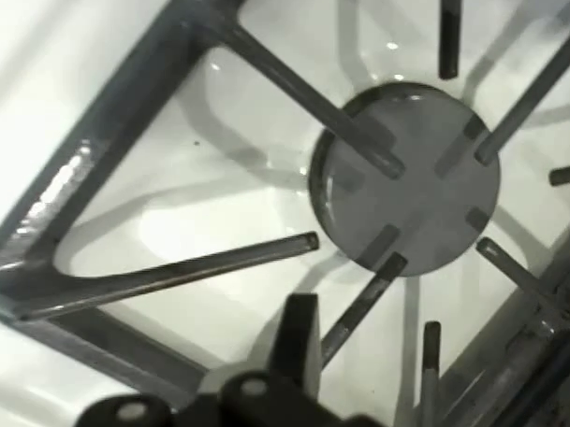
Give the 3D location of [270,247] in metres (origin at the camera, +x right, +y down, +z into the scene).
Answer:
(-0.004, 0.012, 0.249)

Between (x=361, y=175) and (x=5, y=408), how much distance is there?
0.531ft

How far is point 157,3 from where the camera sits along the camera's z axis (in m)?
0.242

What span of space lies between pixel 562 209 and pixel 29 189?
9.68 inches

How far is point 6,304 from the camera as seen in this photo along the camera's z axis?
253 mm

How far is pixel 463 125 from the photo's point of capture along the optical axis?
0.279 meters

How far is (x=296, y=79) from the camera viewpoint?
23.2 centimetres

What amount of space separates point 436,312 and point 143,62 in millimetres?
187

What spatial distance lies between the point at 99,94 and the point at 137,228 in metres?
0.065

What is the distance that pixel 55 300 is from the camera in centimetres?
24.6

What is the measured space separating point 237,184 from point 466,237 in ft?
0.335

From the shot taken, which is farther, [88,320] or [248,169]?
[248,169]

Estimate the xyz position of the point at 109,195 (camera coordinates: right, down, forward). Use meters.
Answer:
(-0.068, -0.007, 0.284)

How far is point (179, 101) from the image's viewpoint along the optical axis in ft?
0.909

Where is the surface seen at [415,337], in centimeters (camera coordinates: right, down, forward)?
(6.6, 6.3, 34.2)

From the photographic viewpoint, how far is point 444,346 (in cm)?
34.7

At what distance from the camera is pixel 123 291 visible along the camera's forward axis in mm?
241

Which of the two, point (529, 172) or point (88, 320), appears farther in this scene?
point (529, 172)

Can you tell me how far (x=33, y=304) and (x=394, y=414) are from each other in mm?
188

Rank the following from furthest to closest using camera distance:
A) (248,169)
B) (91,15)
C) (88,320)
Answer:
(248,169), (88,320), (91,15)

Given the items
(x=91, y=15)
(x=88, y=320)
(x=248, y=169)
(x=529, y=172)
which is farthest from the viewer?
(x=529, y=172)

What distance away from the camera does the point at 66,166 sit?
0.825 ft

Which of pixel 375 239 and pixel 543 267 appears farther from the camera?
pixel 543 267
